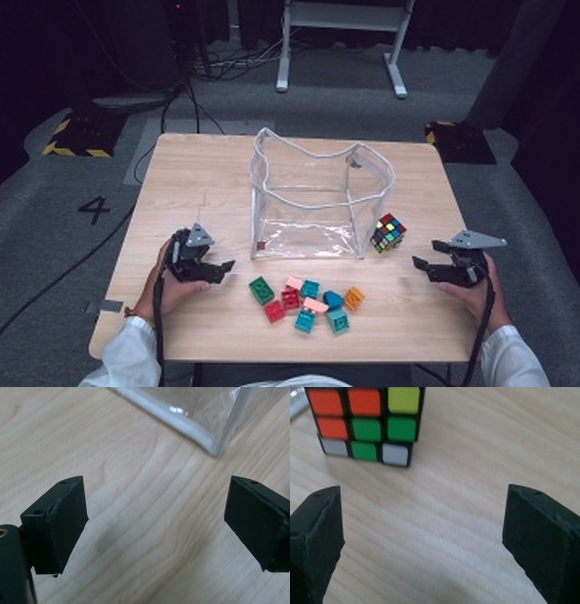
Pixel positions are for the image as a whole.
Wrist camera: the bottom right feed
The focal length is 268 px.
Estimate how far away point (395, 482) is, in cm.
15.9
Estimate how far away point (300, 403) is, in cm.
19.3
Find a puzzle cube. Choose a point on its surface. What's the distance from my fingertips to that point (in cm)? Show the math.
Where the fingertips would meet: pixel (421, 504), depth ≈ 11.2 cm
Puzzle cube: pixel (365, 397), depth ≈ 12.4 cm
Forward = object depth - fingertip depth = 12.4 - 11.2 = 1.2 cm
Right of the fingertips ≈ -2.5 cm
Down from the fingertips ≈ -4.9 cm
Straight-line distance = √(forward² + right² + down²) = √(1.2² + (-2.5)² + (-4.9)²) = 5.6 cm
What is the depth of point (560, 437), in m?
0.18
